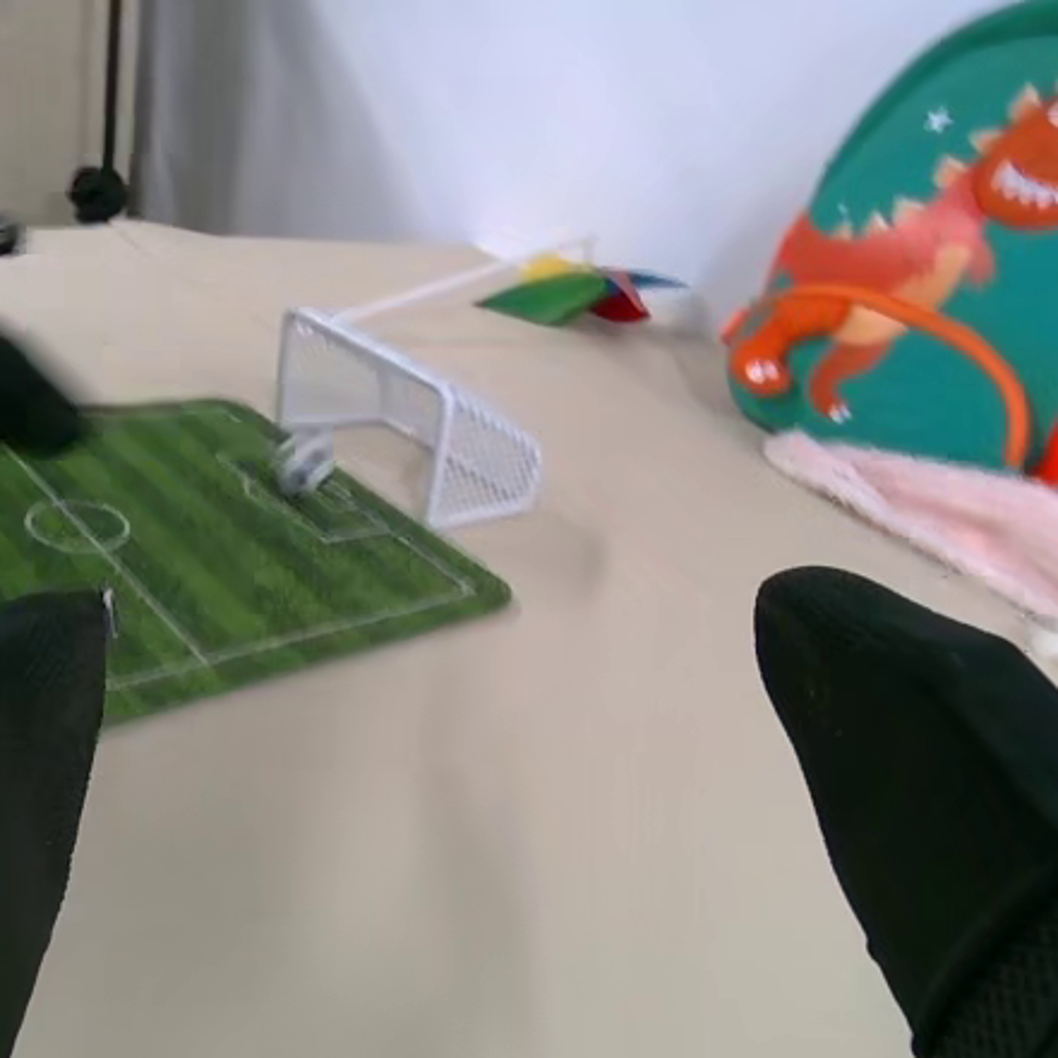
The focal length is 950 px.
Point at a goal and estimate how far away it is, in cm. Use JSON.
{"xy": [483, 461], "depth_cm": 39.9}
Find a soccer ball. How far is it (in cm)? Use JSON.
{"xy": [305, 457], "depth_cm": 36.8}
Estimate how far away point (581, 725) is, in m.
0.260
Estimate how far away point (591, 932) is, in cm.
19.4
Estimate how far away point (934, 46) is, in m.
0.537
